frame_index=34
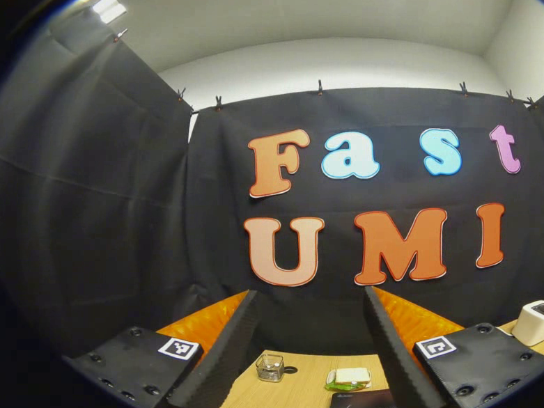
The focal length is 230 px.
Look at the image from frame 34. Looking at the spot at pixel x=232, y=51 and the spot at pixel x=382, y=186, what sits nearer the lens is the spot at pixel x=382, y=186.
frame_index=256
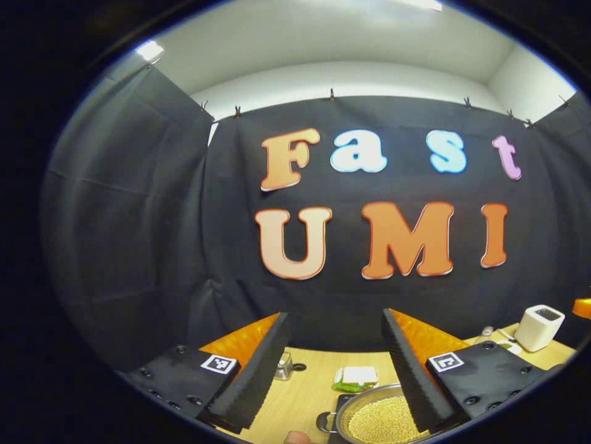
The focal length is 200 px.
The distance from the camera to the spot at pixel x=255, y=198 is 87.3 cm.
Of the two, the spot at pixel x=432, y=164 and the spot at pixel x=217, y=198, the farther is the spot at pixel x=217, y=198.
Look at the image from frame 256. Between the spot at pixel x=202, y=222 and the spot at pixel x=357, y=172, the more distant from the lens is the spot at pixel x=202, y=222.
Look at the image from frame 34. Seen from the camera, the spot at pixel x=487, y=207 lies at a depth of 57.7 cm.
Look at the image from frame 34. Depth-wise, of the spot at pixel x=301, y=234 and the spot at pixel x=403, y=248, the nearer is the spot at pixel x=403, y=248.
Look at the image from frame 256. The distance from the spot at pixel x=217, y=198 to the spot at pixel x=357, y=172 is 65.3 cm.
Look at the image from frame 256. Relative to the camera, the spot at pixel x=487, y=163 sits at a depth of 52.3 cm.
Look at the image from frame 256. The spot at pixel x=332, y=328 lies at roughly 66.4 cm from the camera.
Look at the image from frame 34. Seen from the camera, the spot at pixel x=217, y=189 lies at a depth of 100.7 cm.
